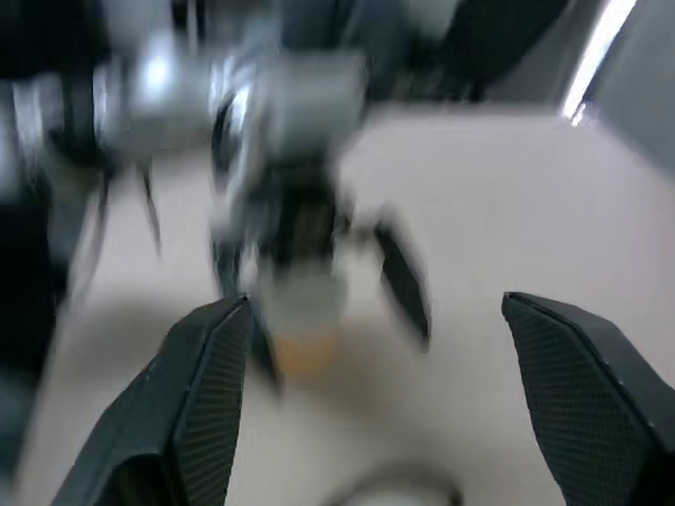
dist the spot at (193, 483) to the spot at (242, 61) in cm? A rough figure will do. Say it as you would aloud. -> twenty-two centimetres
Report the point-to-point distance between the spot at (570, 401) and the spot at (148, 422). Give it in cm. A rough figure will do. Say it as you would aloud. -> seven centimetres
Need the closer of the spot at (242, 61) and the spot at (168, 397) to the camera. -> the spot at (168, 397)
